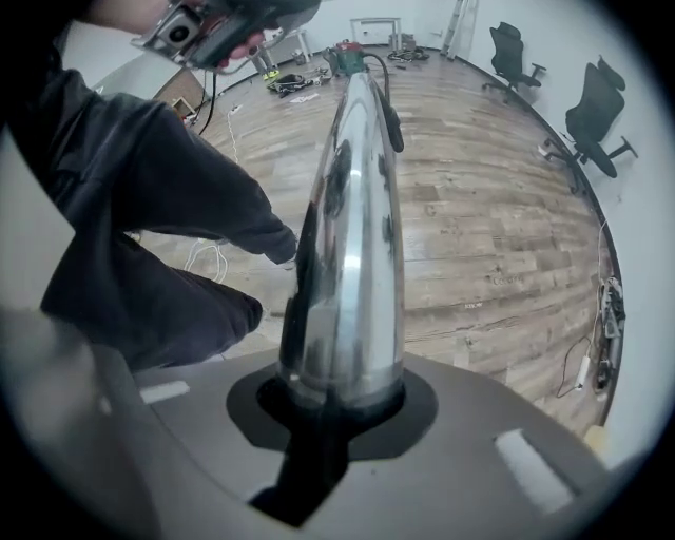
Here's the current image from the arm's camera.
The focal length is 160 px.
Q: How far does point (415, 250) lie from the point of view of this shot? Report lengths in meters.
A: 0.625 meters.
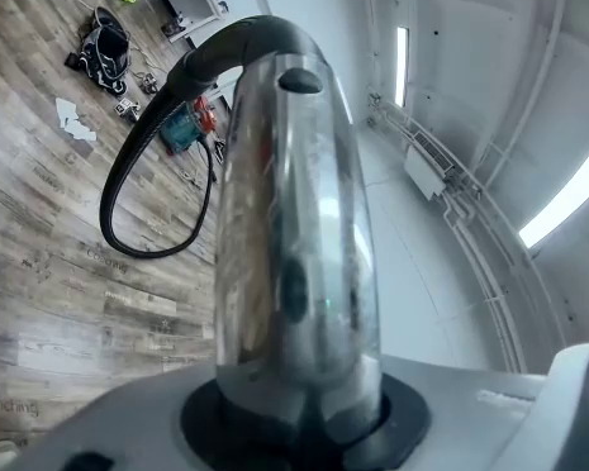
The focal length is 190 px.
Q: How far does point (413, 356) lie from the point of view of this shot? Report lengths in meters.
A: 1.958 meters.
